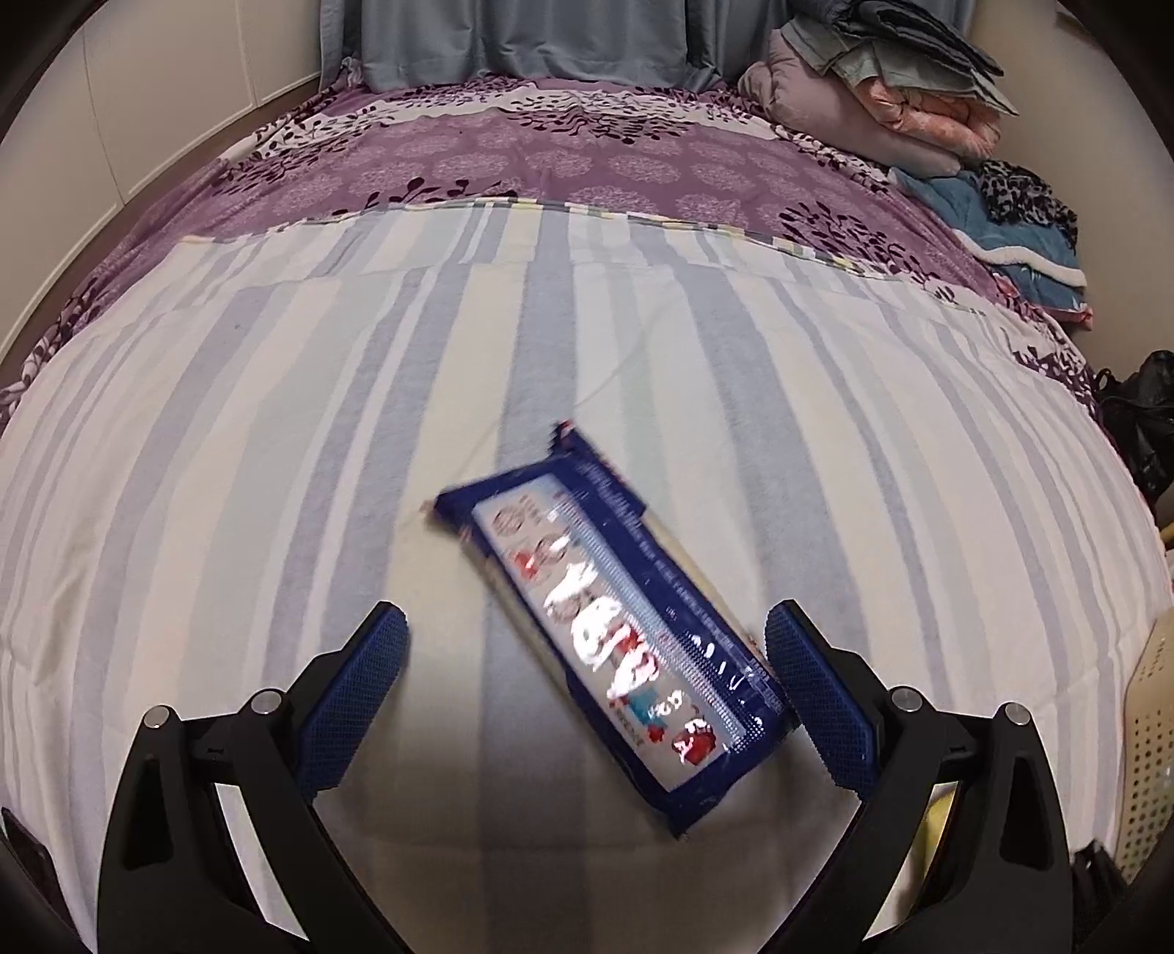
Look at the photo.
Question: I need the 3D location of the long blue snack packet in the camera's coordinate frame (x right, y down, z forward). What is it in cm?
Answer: 2.3, 5.2, 9.5

